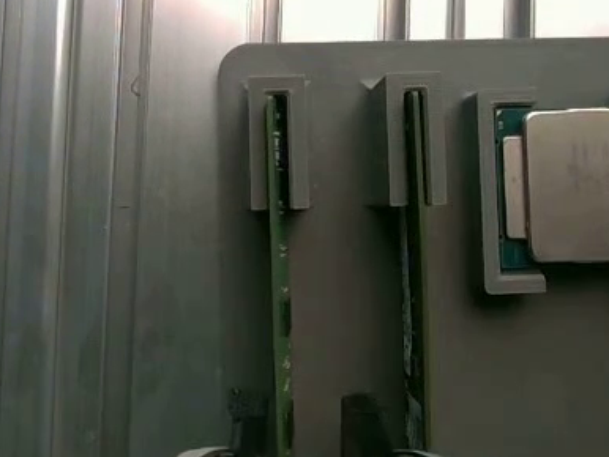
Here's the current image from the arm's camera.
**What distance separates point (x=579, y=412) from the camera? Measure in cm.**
19.3 centimetres.

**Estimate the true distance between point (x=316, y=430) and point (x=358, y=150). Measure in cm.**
8.3 centimetres.

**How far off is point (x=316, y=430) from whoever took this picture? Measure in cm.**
18.7 centimetres.

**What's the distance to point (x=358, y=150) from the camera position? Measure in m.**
0.184 metres.

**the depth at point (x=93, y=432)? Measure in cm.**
19.0 centimetres.

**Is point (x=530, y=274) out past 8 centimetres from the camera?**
Yes.

